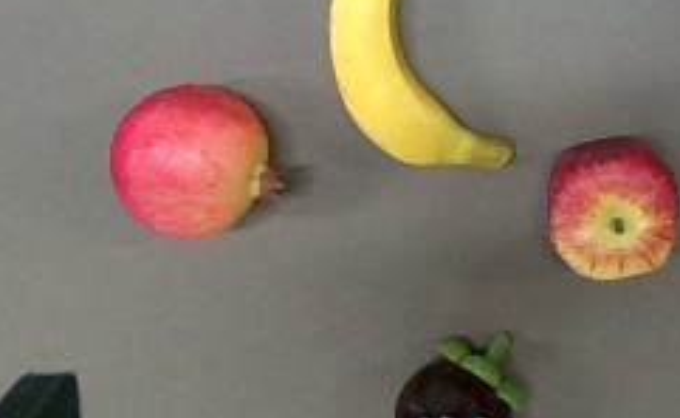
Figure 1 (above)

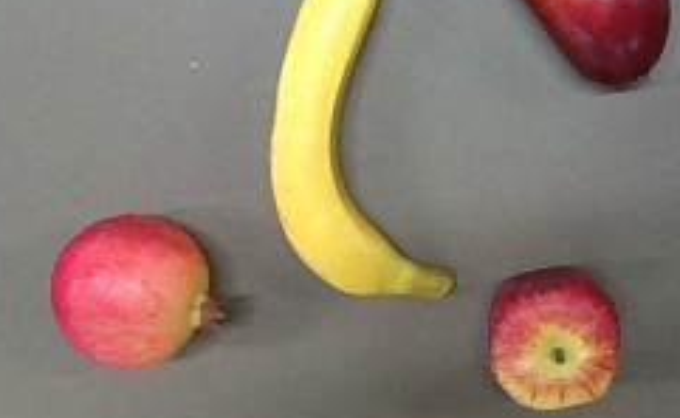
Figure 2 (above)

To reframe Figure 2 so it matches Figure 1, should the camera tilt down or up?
down
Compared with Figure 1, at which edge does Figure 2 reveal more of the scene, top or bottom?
top
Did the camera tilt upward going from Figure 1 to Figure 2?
yes
